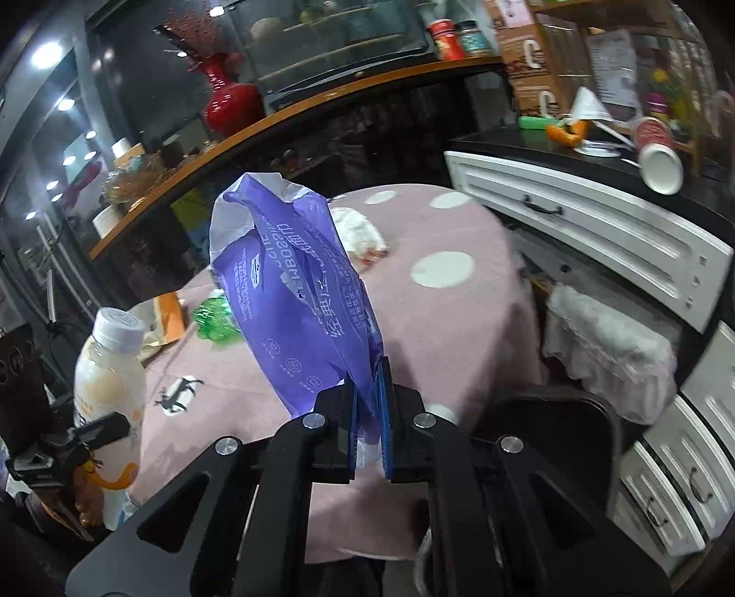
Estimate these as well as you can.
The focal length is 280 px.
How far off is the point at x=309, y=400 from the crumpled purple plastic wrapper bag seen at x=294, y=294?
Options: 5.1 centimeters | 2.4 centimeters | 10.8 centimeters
5.1 centimeters
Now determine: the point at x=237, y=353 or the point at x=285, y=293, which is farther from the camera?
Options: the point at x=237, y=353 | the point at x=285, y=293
the point at x=237, y=353
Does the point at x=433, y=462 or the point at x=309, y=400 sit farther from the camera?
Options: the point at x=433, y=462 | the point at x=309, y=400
the point at x=309, y=400
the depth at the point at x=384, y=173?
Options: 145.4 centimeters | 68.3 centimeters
145.4 centimeters
